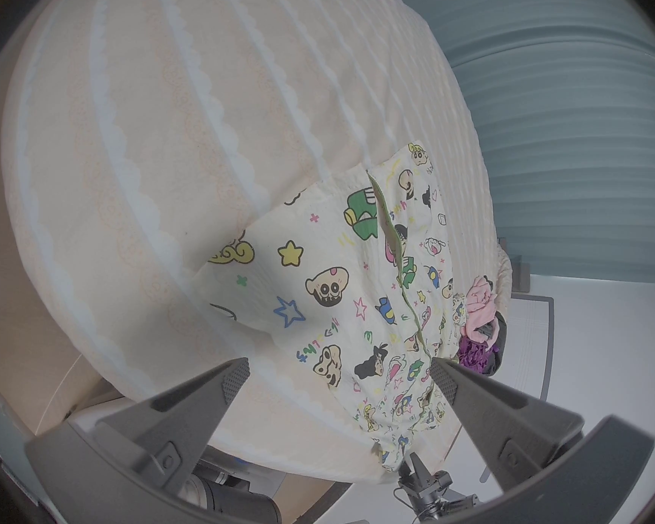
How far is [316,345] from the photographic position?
0.588 ft

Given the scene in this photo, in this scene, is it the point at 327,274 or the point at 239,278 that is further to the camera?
the point at 327,274

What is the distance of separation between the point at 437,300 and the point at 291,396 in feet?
0.992

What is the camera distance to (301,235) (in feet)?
0.558

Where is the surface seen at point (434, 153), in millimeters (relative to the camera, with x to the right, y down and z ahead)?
(231, -240, 364)

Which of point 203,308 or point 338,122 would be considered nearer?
point 203,308

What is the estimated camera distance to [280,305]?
0.158 metres

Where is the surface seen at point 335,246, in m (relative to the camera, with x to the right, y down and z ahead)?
(0.007, -0.015, 0.188)

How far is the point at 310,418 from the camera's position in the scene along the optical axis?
0.177 m

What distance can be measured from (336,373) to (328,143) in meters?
0.247

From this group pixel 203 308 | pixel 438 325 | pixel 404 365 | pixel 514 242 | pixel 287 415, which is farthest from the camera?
pixel 514 242

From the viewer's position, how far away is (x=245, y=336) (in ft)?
0.457

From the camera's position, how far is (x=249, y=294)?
14.3 centimetres

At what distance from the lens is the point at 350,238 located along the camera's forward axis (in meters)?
0.187

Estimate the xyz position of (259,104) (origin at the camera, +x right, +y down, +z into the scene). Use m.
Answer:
(-0.062, -0.141, 0.144)

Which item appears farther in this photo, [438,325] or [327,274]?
[438,325]

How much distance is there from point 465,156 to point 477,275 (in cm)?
44.2

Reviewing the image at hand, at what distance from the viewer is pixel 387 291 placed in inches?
9.78

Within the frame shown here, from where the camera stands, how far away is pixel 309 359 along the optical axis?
175mm

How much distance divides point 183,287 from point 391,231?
21.8 centimetres

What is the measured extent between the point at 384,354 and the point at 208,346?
21.3cm

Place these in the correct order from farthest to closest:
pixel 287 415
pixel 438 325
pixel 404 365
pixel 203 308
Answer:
pixel 438 325, pixel 404 365, pixel 287 415, pixel 203 308

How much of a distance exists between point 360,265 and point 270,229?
9.9cm
